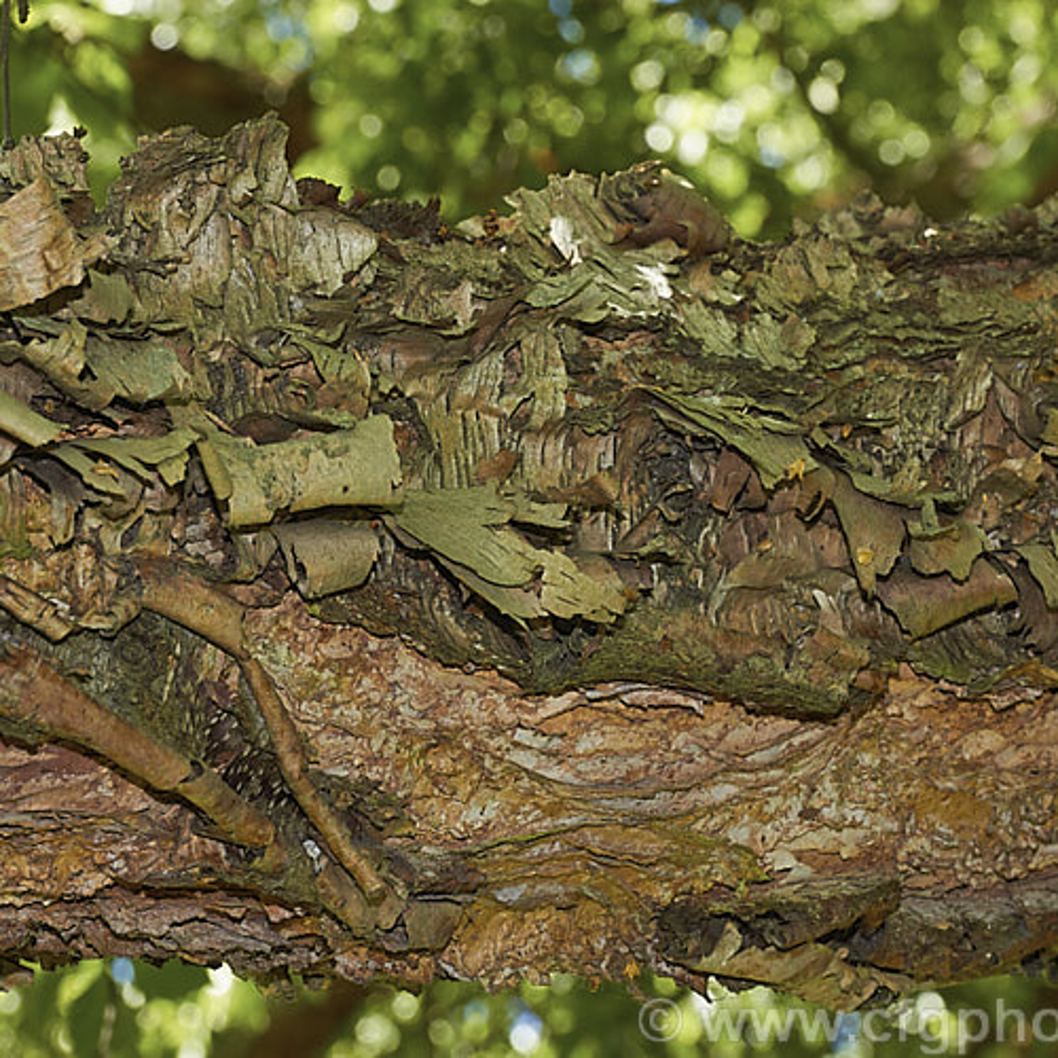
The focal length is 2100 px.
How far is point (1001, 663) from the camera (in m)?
0.626
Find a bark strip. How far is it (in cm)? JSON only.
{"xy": [113, 741], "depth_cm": 56.4}
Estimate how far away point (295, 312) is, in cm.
60.4
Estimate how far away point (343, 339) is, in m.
0.602
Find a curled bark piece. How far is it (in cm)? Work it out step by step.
Pixel: (269, 703)
Opposite edges: (163, 559), (392, 923)
Apparent size = sqrt((392 - 163)^2 + (923 - 559)^2) = 430 px
Real size ≈ 11.8 cm
Distance = focal length * real size / apparent size = 2100 * 11.8 / 430 = 57.6 cm
